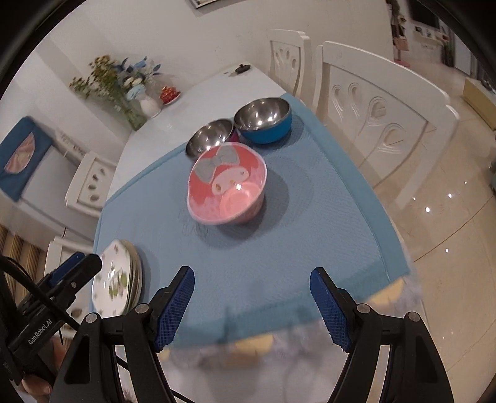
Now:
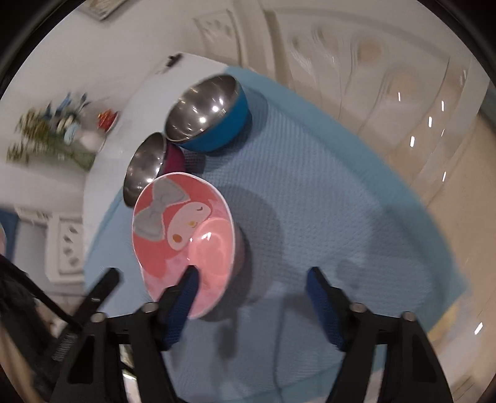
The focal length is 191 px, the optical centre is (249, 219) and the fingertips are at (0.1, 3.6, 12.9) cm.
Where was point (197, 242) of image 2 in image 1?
[230, 194]
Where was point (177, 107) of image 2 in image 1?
[246, 107]
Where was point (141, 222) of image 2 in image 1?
[201, 165]
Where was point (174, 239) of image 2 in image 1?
[216, 187]
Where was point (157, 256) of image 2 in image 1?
[201, 191]
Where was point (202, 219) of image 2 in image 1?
[239, 181]
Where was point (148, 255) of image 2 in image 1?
[196, 187]
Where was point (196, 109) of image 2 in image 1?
[258, 114]
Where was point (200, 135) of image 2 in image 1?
[255, 131]
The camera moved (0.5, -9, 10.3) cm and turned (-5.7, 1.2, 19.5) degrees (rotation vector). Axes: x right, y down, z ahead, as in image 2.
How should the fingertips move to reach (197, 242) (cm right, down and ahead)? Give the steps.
Same point in image 1: (230, 194)
Lens distortion: small
Without the rotation = (230, 194) rotated by (5.7, -1.2, -19.5) degrees = (215, 183)
Parallax in y = 183 - 242 = -59 px
Pixels from centre = 183 - 219 = -36 px
Depth = (focal length * move down - pixels from centre * move ahead) / parallax = (191 * (-9) - (-36) * 10.3) / (-59) = (-1719 - (-370.8)) / (-59) = -1348.2 / (-59) = 22.9 cm
Right of the camera ~ -6.4 cm
Down from the camera ~ 2.8 cm
From the fingertips = (right, down, depth) - fingertips = (-6.4, 2.8, 22.9) - (0.1, 3.6, 12.9) = (-6.5, -0.8, 10.0) cm
Is that point where the fingertips would close? no
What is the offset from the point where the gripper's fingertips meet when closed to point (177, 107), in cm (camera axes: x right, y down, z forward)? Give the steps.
Same point in image 1: (246, 107)
Lens distortion: too large to triangulate
Estimated depth ~ 22.8 cm
Right of the camera ~ -10.4 cm
Down from the camera ~ -16.3 cm
From the fingertips = (right, down, depth) - fingertips = (-10.4, -16.3, 22.8) - (0.1, 3.6, 12.9) = (-10.5, -19.9, 9.9) cm
Is that point where the fingertips would close? no
